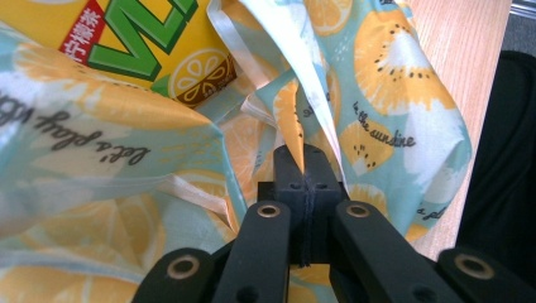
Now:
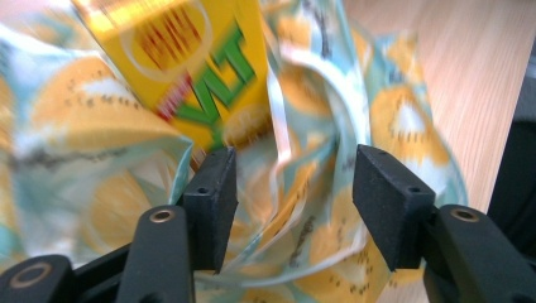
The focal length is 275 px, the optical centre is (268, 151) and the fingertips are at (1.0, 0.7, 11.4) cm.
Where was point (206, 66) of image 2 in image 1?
out of view
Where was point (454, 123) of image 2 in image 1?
[439, 53]
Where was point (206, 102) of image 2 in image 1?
[132, 42]
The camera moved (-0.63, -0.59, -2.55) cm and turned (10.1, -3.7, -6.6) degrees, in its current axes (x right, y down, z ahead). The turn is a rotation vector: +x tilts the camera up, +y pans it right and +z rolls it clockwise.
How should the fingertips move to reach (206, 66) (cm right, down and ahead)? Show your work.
Match in image 1: out of view, so can't triangulate
Estimated depth ≈ 12.1 cm
Right of the camera = (x - centre x) · depth / focal length = (206 - 268) · 12.1 / 275 = -2.7 cm
Down from the camera = (y - centre y) · depth / focal length = (66 - 151) · 12.1 / 275 = -3.7 cm
From the fingertips = (right, down, depth) - fingertips = (-2.7, -3.7, 12.1) - (1.0, 0.7, 11.4) = (-3.7, -4.4, 0.7) cm
Would the fingertips close on that exact spot? no
